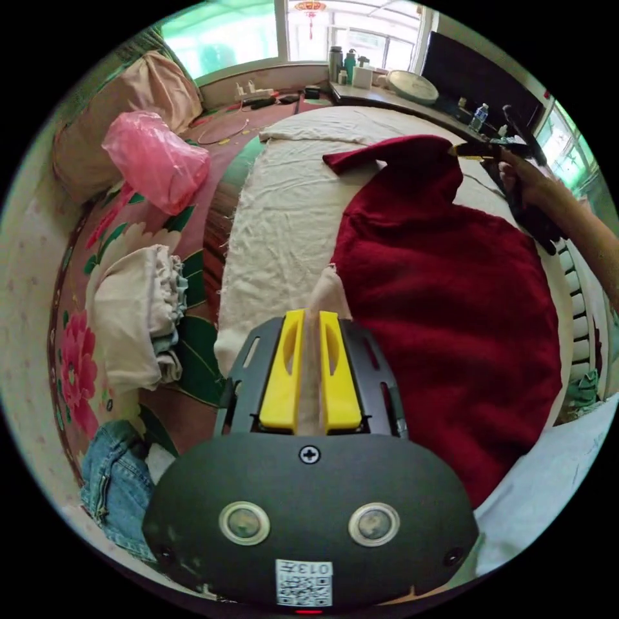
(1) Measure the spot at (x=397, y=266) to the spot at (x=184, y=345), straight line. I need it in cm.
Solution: 43.9 cm
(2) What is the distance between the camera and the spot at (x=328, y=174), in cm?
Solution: 31.7 cm
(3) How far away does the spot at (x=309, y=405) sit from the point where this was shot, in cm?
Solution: 21.8 cm
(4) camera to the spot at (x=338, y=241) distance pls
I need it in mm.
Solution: 260 mm
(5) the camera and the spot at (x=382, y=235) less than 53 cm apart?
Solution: yes
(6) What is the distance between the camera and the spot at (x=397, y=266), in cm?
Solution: 24.9 cm
